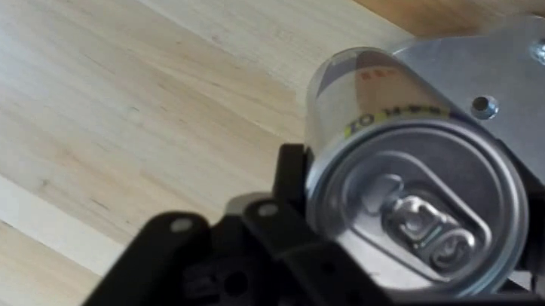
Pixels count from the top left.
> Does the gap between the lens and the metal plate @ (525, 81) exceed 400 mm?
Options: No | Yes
No
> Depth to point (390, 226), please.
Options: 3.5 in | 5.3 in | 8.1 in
5.3 in
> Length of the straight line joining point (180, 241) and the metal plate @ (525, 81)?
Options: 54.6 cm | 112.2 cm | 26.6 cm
26.6 cm
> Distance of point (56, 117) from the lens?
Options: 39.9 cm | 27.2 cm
39.9 cm
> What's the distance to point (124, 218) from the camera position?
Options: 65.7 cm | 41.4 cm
41.4 cm
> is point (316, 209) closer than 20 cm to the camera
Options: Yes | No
Yes
